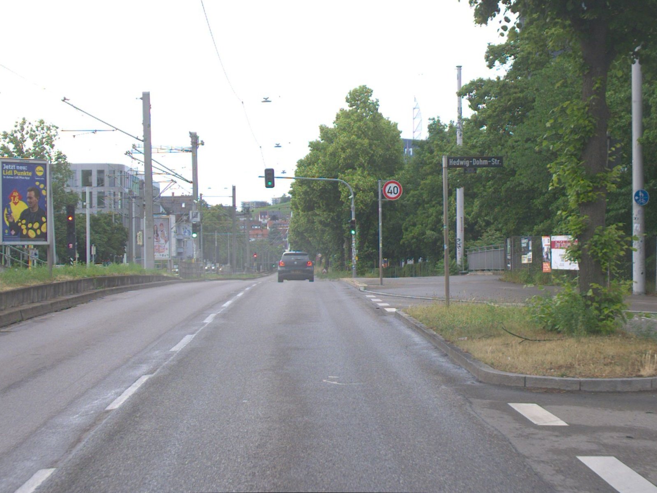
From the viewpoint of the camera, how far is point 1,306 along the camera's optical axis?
935 inches

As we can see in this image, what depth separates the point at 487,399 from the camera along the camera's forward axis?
1247 centimetres

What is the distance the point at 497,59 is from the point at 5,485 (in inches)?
1723

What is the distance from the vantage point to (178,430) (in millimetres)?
10506

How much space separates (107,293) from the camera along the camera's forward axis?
33741mm

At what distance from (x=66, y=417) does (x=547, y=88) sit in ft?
103

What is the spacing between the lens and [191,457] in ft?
30.9

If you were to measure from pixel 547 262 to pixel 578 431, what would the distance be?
37.4m

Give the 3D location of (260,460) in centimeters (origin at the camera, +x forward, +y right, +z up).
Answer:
(915, -44, -138)

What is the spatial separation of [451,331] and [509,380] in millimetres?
5982

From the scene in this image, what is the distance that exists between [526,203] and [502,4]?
101 ft

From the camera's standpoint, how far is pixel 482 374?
1449cm

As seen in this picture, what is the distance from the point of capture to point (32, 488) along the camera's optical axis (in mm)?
8153

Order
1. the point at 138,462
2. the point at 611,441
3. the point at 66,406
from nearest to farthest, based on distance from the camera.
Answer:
the point at 138,462
the point at 611,441
the point at 66,406

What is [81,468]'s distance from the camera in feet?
28.7

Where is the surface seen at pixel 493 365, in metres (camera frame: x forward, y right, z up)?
(14.40, 1.68, -1.20)

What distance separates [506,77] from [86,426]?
135 ft

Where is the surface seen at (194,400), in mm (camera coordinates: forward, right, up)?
(12400, -1187, -1349)

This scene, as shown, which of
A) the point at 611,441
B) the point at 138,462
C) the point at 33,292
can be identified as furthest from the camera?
the point at 33,292

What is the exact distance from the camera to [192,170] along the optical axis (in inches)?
3030

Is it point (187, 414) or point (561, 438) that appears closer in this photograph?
point (561, 438)

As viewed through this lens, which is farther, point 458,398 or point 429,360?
point 429,360

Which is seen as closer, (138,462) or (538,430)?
(138,462)
